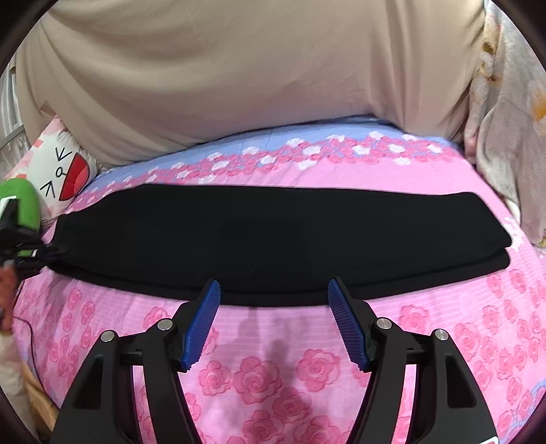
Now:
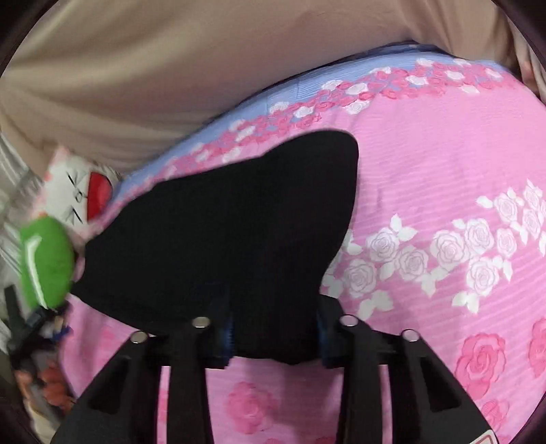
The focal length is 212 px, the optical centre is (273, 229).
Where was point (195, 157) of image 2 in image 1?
[176, 172]
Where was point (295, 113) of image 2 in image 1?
[261, 160]
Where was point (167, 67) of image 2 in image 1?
[178, 92]
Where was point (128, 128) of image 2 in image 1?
[125, 128]
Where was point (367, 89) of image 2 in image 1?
[319, 151]
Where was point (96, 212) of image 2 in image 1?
[70, 192]
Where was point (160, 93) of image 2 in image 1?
[164, 110]
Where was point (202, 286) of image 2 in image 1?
[173, 261]
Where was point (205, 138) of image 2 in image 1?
[186, 159]
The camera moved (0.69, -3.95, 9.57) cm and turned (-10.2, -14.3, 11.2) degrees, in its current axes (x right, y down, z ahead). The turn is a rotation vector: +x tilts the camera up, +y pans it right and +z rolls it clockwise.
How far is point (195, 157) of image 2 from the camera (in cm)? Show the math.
Match in image 1: (176, 172)
Lens distortion: too large to triangulate
Depth: about 39.6 cm
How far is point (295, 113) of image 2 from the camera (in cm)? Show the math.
Match in image 1: (261, 160)
Lens distortion: too large to triangulate
Depth: about 29.7 cm
